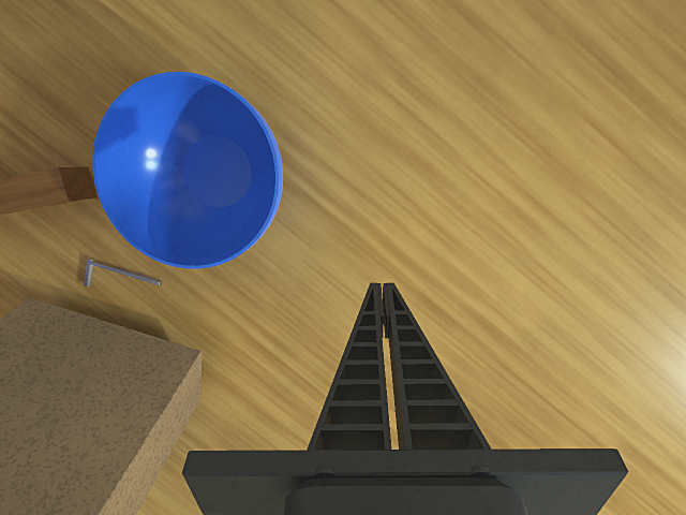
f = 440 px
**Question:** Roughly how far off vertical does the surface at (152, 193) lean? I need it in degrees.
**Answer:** 42 deg

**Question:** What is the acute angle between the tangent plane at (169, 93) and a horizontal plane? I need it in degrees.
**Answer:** 68 deg

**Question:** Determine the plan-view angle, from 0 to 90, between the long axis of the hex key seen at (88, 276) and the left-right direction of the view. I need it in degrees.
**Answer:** 16 deg

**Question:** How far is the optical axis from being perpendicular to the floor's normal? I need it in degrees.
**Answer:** 76 deg

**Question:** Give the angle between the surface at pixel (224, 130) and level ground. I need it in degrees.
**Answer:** 34 deg

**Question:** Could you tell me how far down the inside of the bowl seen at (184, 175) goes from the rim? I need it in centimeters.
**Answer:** 4.0 cm

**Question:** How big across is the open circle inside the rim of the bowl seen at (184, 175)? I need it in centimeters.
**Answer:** 8.7 cm

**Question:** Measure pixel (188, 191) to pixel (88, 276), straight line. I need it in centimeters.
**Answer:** 8.4 cm

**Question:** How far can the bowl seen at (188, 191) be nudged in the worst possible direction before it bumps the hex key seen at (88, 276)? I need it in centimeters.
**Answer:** 3.9 cm

